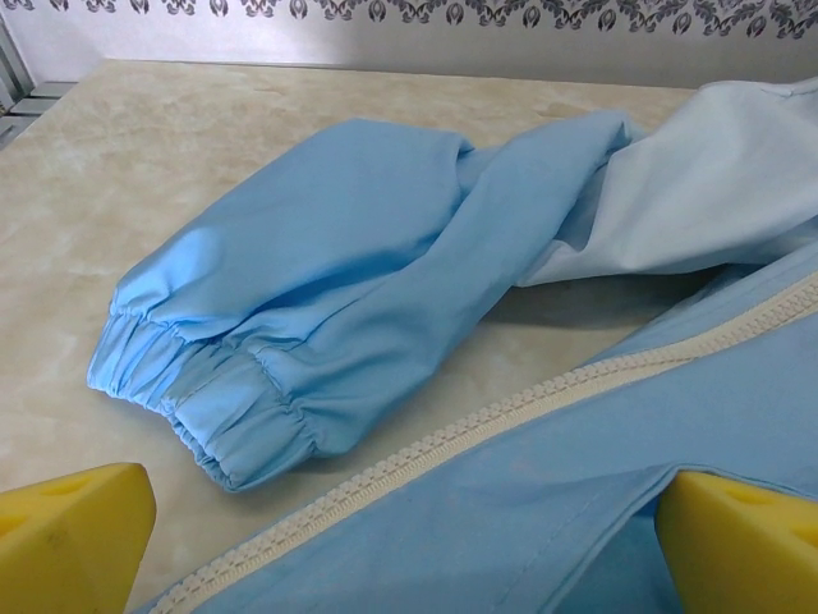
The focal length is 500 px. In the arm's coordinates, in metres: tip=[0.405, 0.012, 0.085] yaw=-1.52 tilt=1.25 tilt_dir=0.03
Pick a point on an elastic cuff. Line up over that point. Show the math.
Elastic cuff: at (205, 403)
Spot straight below the gripper: (388, 608)
Gap right in the picture: about -0.058 m
Gap up in the picture: about 0.045 m
Picture right, in the arm's axes = (cos(yaw), sin(yaw)) = (cos(-1.52), sin(-1.52)) = (0.051, -0.999)
Picture up, in the arm's axes = (-sin(yaw), cos(yaw)) = (0.999, 0.051)
Move = gap right * picture right + gap up * picture up = -0.058 * (0.051, -0.999) + 0.045 * (0.999, 0.051) = (0.042, 0.060) m
Target = tip + move = (0.405, 0.012) + (0.042, 0.060) = (0.447, 0.072) m
Length of the move = sqrt(0.042^2 + 0.060^2) = 0.073 m
Lined up to begin with (within 0.02 m)? 0.073 >= 0.02, so no
